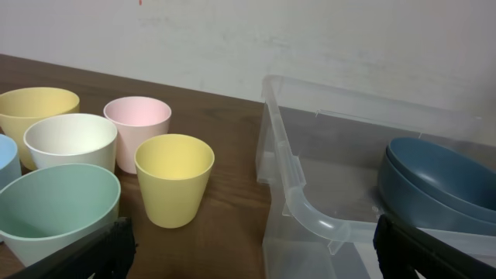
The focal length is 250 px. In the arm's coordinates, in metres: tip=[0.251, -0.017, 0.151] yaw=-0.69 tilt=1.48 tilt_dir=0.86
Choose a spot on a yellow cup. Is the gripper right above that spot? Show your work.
Yellow cup: pixel (174, 158)
Where the gripper would land: below the picture
Offset right in the picture ≈ -0.064 m
Offset up in the picture ≈ 0.174 m
Picture right, in the arm's axes = (cos(yaw), sin(yaw)) = (cos(-0.69), sin(-0.69)) = (0.771, -0.637)
Picture up, in the arm's axes = (-sin(yaw), cos(yaw)) = (0.637, 0.771)
Move = offset right × picture right + offset up × picture up = -0.064 × (0.771, -0.637) + 0.174 × (0.637, 0.771) = (0.061, 0.175) m
Target = tip + move = (0.251, -0.017) + (0.061, 0.175) = (0.312, 0.158) m
Distance to move = √(0.061² + 0.175²) = 0.185 m
Lined up (within 0.02 m)? 0.185 ≥ 0.02, so no
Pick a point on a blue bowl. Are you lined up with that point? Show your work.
Blue bowl: pixel (450, 177)
Where the gripper would land: below the picture
Offset right in the picture ≈ 0.349 m
Offset up in the picture ≈ 0.243 m
Picture right, in the arm's axes = (cos(yaw), sin(yaw)) = (cos(-0.69), sin(-0.69)) = (0.771, -0.637)
Picture up, in the arm's axes = (-sin(yaw), cos(yaw)) = (0.637, 0.771)
Move = offset right × picture right + offset up × picture up = 0.349 × (0.771, -0.637) + 0.243 × (0.637, 0.771) = (0.424, -0.035) m
Target = tip + move = (0.251, -0.017) + (0.424, -0.035) = (0.675, -0.052) m
Distance to move = √(0.424² + (-0.035)²) = 0.425 m
Lined up (within 0.02 m)? 0.425 ≥ 0.02, so no
